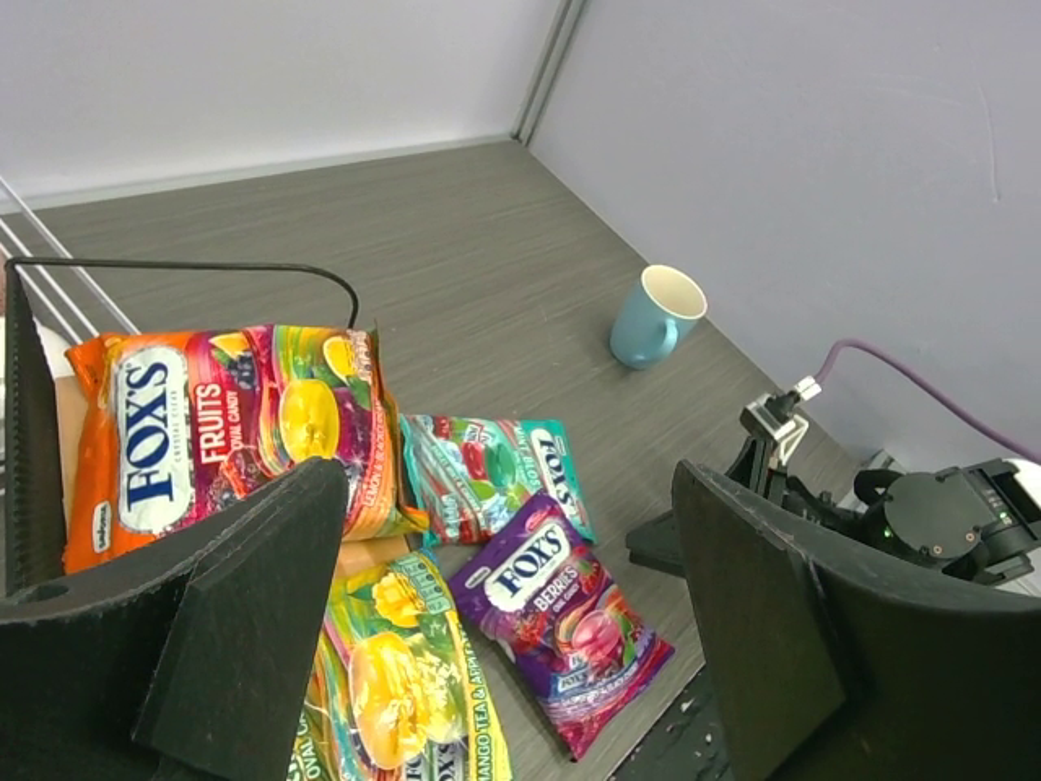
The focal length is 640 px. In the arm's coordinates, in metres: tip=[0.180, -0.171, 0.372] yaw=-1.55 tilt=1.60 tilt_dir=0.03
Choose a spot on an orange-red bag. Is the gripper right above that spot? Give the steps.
Orange-red bag: pixel (200, 415)
Where the gripper would land: (381, 683)
Offset right in the image ≈ -0.103 m
Offset up in the image ≈ 0.108 m
Image right, in the arm's axes = (cos(yaw), sin(yaw)) = (cos(-1.55), sin(-1.55)) = (0.021, -1.000)
Image up, in the arm's axes = (-sin(yaw), cos(yaw)) = (1.000, 0.021)
Move = offset right * image right + offset up * image up = -0.103 * (0.021, -1.000) + 0.108 * (1.000, 0.021) = (0.106, 0.105) m
New position = tip + move = (0.180, -0.171) + (0.106, 0.105) = (0.286, -0.066) m
Length of the move = sqrt(0.106^2 + 0.105^2) = 0.149 m
Lined up (within 0.02 m)? 0.149 >= 0.02, so no
